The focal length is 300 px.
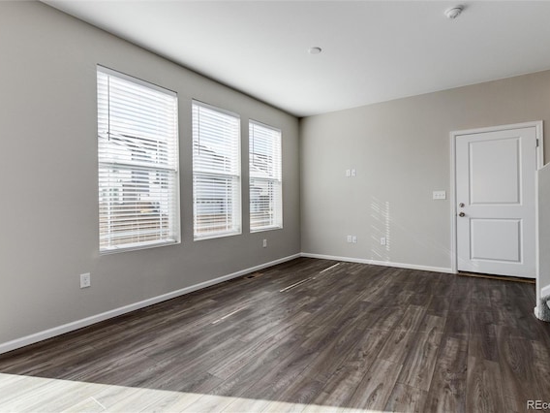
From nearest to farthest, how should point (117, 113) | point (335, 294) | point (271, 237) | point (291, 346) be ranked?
point (291, 346), point (117, 113), point (335, 294), point (271, 237)

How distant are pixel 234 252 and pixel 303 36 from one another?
2881 millimetres

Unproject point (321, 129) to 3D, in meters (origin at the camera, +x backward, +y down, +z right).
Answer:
(-5.63, -1.47, 0.90)

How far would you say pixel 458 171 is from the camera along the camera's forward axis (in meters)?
4.37

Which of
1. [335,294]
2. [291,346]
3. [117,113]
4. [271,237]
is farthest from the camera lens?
[271,237]

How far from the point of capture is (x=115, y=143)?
296cm

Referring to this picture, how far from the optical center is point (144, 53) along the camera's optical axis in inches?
127

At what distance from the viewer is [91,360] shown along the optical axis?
2.13m

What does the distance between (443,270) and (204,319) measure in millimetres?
3654

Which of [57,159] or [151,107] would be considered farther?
[151,107]

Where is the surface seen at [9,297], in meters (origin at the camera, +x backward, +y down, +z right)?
(-2.28, 0.69, -2.02)

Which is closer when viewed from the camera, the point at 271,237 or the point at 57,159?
the point at 57,159

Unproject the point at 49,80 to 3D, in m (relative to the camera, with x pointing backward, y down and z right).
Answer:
(-2.51, -1.05, -1.89)

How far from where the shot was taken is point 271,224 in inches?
208

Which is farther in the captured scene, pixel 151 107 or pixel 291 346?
pixel 151 107

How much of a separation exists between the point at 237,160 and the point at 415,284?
3030 millimetres

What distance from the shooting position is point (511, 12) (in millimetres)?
2572

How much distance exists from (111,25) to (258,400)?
3331mm

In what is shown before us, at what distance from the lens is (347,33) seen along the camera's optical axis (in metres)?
2.90

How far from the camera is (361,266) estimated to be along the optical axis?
5.01m

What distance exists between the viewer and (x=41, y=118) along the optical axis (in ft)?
8.05

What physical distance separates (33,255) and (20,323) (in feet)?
1.72

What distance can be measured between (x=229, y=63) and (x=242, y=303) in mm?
2794
